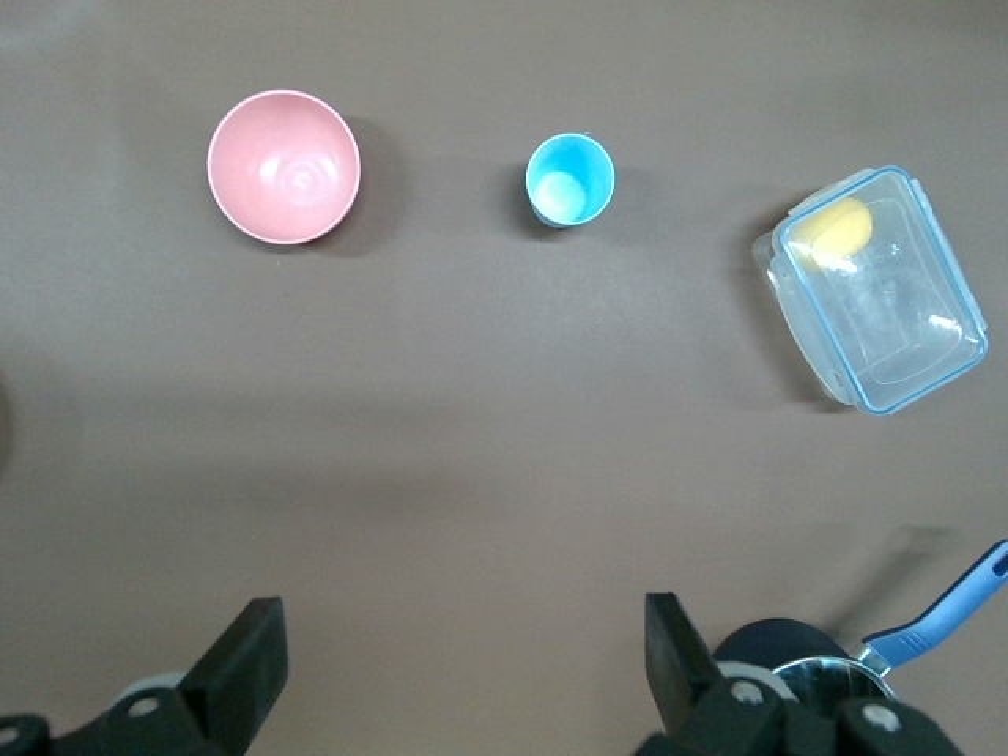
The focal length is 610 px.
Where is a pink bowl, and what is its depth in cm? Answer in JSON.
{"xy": [284, 164], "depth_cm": 58.2}
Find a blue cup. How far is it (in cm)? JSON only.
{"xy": [567, 177], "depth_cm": 59.2}
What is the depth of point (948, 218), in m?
0.612
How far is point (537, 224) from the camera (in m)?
0.603
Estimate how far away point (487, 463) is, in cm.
61.9
